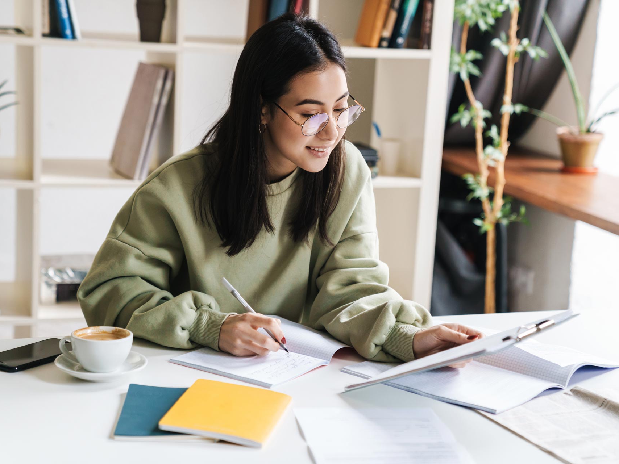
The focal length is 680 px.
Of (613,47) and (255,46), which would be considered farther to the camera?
(613,47)

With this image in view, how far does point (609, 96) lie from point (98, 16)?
227 cm

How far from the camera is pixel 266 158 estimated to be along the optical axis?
56.2 inches

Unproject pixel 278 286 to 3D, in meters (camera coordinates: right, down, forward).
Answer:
(-0.07, 0.12, 1.46)

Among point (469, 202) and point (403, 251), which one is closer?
point (403, 251)

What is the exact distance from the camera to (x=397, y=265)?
8.42 ft

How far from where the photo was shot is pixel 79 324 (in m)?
2.44

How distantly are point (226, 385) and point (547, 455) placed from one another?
0.45 m

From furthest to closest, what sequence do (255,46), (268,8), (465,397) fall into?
1. (268,8)
2. (255,46)
3. (465,397)

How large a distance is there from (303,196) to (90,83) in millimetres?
1888

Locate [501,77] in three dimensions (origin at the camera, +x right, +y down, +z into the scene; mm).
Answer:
(893, -718, 3200)

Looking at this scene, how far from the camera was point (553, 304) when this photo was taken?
10.6ft

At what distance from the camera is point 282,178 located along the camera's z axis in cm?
148

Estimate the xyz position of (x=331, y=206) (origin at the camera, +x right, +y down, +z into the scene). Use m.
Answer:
(0.05, -0.05, 1.46)

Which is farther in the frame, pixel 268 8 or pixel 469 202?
pixel 469 202

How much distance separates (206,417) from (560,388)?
552 millimetres

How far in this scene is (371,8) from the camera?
232cm

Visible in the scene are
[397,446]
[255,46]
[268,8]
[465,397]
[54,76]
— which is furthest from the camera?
[54,76]

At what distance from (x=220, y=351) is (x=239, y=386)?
6.7 inches

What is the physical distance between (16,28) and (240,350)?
5.16 feet

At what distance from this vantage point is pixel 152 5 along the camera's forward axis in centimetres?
214

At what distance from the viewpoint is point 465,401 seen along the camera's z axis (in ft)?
3.31

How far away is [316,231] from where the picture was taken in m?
1.47
